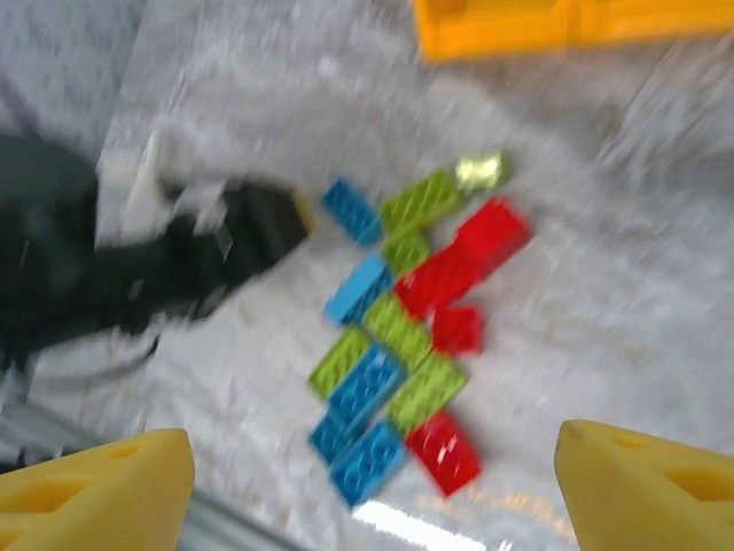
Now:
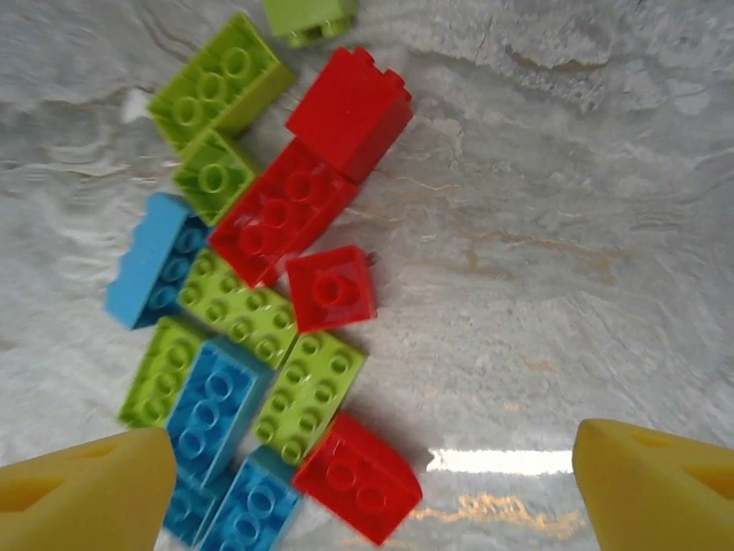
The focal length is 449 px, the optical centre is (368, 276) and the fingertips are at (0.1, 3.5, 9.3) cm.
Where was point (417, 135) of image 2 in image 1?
[529, 254]
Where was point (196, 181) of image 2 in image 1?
[392, 253]
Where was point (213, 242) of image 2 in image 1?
[393, 289]
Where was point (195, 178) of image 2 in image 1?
[392, 251]
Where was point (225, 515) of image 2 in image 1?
[354, 455]
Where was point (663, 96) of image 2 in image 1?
[693, 262]
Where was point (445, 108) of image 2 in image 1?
[550, 242]
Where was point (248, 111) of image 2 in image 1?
[433, 220]
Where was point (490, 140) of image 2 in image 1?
[575, 266]
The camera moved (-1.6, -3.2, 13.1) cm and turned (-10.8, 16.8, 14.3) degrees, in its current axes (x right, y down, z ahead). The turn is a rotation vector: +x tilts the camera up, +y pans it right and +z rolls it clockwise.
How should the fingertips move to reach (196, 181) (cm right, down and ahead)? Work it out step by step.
Same point in image 1: (392, 253)
Lens distortion: small
Without the rotation = (392, 253) rotated by (10.8, -16.8, -14.3) degrees = (240, 176)
Shift in x = 240 - 196 = 44 px
Pixels from centre = 240 - 368 = -128 px
Depth = (focal length × move right - pixels from centre × move ahead) / shift = (449 × (-1.6) - (-128) × 13.1) / 44 = (-718.4 - (-1676.8)) / 44 = 958.4 / 44 = 21.8 cm
Right of the camera = (x - centre x) × depth / focal length = (196 - 368) × 21.8 / 449 = -8.4 cm
Down from the camera = (y - centre y) × depth / focal length = (181 - 276) × 21.8 / 449 = -4.6 cm
From the fingertips = (right, down, depth) - fingertips = (-8.4, -4.6, 21.8) - (0.1, 3.5, 9.3) = (-8.5, -8.1, 12.5) cm
Between the fingers? no
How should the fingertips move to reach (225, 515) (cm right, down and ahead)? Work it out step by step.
Same point in image 1: (354, 455)
Lens distortion: small
Without the rotation = (354, 455) rotated by (10.8, -16.8, -14.3) degrees = (258, 382)
Shift in y = 382 - 515 = -133 px
Pixels from centre = 382 - 276 = 106 px
Depth = (focal length × move down - pixels from centre × move ahead) / shift = (449 × (-3.2) - 106 × 13.1) / (-133) = (-1436.8 - 1388.6) / (-133) = -2825.4 / (-133) = 21.2 cm
Right of the camera ≈ -6.9 cm
Down from the camera ≈ 11.4 cm
From the fingertips = (right, down, depth) - fingertips = (-6.9, 11.4, 21.2) - (0.1, 3.5, 9.3) = (-7.0, 7.9, 11.9) cm
Between the fingers? no
